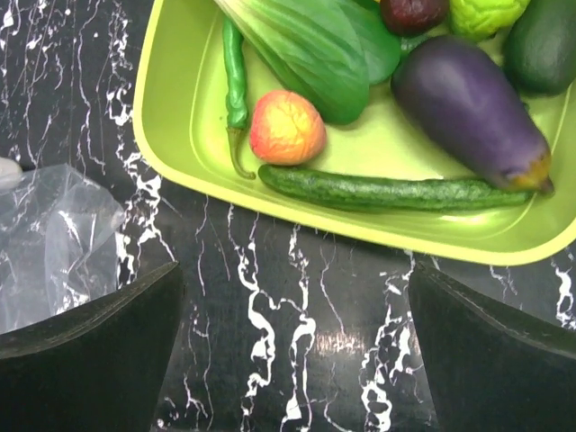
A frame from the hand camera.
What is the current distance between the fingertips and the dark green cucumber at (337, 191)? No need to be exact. Around 190 mm.
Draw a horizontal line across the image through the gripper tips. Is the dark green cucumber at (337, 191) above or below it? Above.
